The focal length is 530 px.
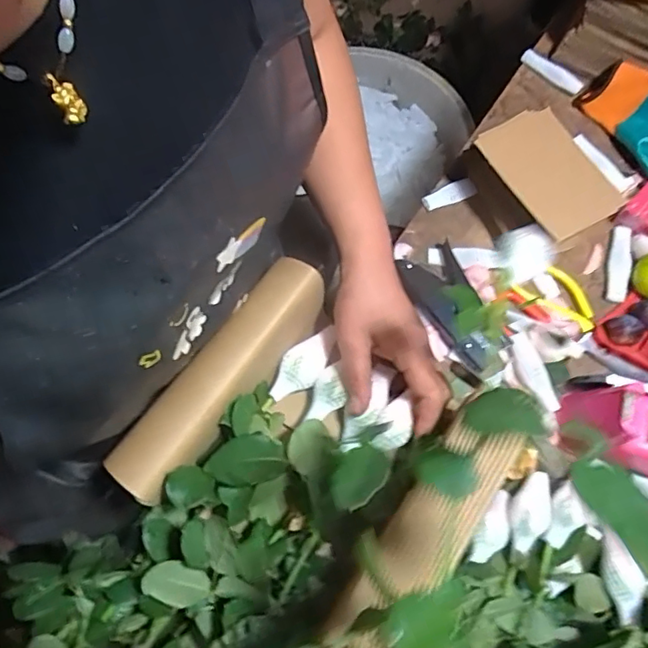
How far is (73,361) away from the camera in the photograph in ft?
0.896

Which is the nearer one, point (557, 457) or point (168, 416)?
point (168, 416)

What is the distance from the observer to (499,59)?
1.850 m

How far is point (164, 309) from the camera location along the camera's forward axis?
0.304 m

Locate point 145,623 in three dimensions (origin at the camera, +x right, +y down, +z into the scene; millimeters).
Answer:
(-139, 234, 411)

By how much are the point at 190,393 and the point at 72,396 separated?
0.119 meters

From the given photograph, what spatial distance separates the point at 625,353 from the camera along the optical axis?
0.568 m

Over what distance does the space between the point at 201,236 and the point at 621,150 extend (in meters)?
0.615

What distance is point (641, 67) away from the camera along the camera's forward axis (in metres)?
0.662

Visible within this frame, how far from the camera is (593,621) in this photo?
450 mm

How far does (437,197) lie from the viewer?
2.142ft

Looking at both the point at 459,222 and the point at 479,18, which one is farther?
the point at 479,18

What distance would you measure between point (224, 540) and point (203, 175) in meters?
0.239

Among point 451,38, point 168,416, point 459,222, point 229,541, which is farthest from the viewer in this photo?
point 451,38

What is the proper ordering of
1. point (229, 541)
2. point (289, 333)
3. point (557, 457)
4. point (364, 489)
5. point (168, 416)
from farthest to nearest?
1. point (557, 457)
2. point (289, 333)
3. point (168, 416)
4. point (229, 541)
5. point (364, 489)

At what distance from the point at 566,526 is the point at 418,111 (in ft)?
3.741

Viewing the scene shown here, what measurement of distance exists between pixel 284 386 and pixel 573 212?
0.406 meters

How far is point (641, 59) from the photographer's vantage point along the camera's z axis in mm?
658

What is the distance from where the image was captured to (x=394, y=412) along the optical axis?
1.479 feet

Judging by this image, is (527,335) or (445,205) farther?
(445,205)

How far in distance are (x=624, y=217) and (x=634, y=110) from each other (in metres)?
0.156

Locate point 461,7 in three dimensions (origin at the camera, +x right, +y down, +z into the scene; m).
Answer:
(0.512, -1.178, 1.955)

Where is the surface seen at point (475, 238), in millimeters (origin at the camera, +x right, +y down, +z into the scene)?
(183, -103, 635)
